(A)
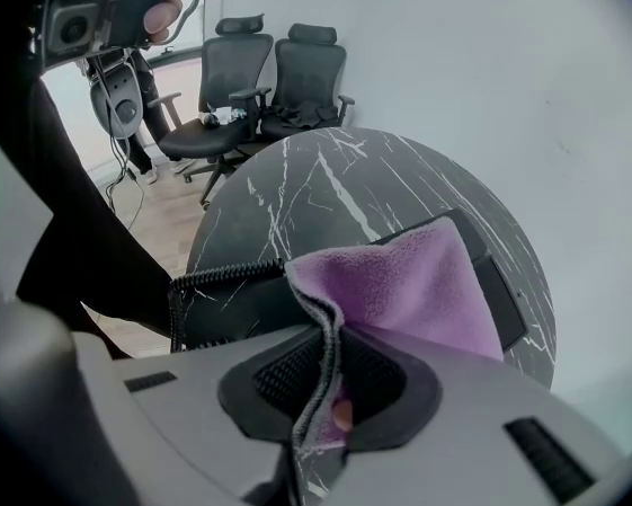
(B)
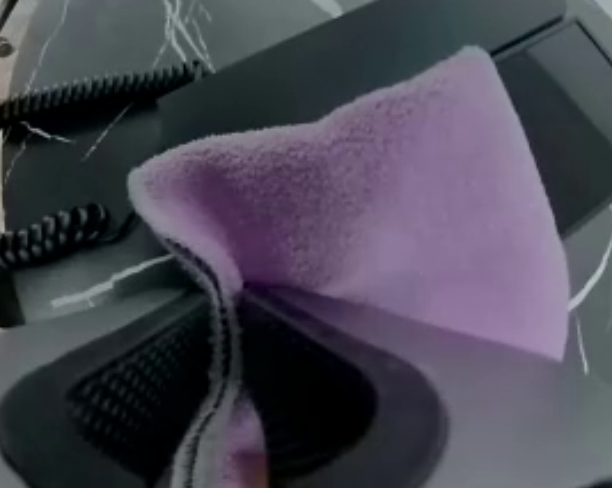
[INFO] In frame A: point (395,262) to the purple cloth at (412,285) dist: 2.1 cm.
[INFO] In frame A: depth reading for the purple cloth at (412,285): 10.2 cm.
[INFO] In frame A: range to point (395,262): 10.2 cm.
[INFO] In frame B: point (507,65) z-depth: 12.0 cm.
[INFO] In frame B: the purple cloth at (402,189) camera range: 11.3 cm.
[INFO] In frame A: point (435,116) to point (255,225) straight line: 84.3 cm.
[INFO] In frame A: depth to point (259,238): 19.6 cm.
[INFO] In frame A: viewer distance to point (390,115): 71.1 cm.
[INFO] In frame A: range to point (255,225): 20.3 cm.
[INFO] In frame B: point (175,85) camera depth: 15.3 cm.
